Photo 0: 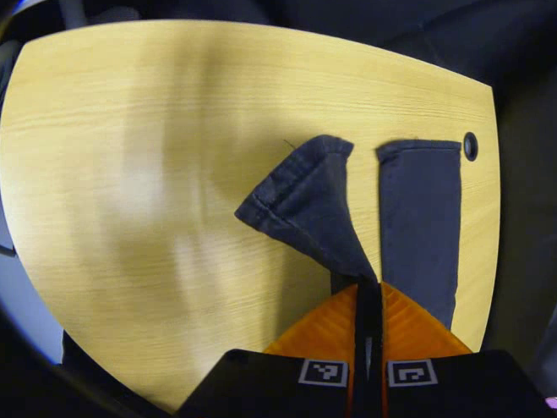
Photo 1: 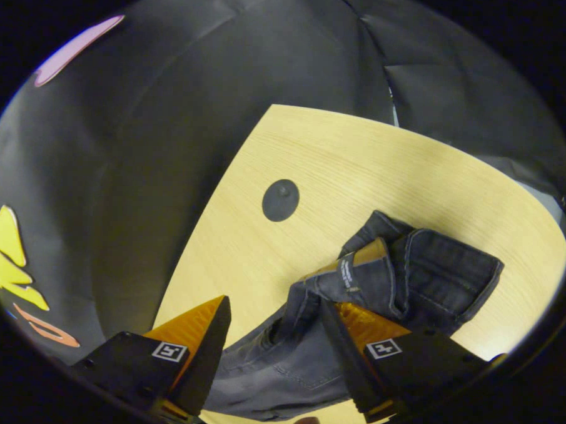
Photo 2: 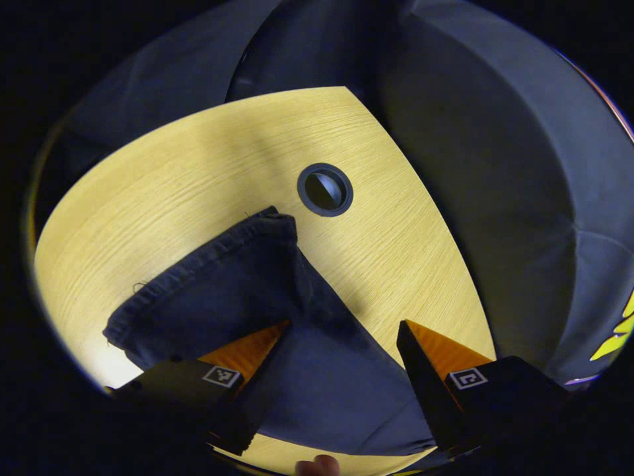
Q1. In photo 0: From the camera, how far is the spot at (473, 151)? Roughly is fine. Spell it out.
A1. three hundred ninety-one millimetres

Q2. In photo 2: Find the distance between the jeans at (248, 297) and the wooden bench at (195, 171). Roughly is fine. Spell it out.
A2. one hundred fifty millimetres

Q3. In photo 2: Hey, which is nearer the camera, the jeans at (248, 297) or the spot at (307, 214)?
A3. the jeans at (248, 297)

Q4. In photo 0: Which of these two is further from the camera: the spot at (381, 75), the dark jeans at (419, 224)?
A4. the dark jeans at (419, 224)

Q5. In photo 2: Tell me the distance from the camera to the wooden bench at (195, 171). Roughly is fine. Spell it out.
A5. one hundred eighty-four millimetres

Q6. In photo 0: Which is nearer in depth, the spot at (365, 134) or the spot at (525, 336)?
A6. the spot at (365, 134)

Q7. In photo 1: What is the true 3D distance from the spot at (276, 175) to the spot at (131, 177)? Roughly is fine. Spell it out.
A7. two hundred thirteen millimetres

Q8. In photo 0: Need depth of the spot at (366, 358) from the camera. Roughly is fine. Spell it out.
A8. seventy-seven millimetres

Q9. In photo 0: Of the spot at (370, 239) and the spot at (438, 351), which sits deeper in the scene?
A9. the spot at (370, 239)

